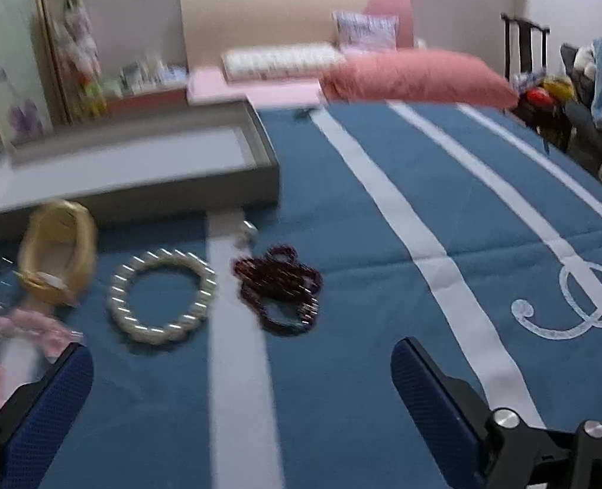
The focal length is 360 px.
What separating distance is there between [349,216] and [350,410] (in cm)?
15.2

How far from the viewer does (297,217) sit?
0.880 ft

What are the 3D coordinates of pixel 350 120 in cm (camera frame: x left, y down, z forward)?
(-6.6, -15.7, 44.6)

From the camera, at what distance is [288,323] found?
0.624ft

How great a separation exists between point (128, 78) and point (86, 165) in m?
1.877

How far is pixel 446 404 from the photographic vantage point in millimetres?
77

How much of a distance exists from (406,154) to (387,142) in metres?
0.033

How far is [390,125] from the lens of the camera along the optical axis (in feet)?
1.421

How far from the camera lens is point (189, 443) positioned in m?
0.134

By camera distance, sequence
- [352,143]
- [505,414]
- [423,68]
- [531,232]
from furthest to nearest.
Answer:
[423,68] > [352,143] > [531,232] > [505,414]

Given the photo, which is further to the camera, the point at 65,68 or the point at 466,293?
the point at 65,68

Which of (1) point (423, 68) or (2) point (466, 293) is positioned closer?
(2) point (466, 293)

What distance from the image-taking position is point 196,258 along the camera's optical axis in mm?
219

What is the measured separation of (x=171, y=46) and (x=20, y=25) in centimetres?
96.4

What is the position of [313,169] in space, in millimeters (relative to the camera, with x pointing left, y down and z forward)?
(-12, -68, 329)

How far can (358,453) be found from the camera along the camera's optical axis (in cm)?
13.5

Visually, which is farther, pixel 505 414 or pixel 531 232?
pixel 531 232

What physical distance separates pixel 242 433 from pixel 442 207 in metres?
0.227

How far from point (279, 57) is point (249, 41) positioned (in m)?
0.293

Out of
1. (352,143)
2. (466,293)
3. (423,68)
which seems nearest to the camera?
(466,293)

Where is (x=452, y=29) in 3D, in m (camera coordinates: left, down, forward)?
(-1.190, -1.563, 2.209)

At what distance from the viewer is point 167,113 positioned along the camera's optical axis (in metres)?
0.403

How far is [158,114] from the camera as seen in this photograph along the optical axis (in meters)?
0.401
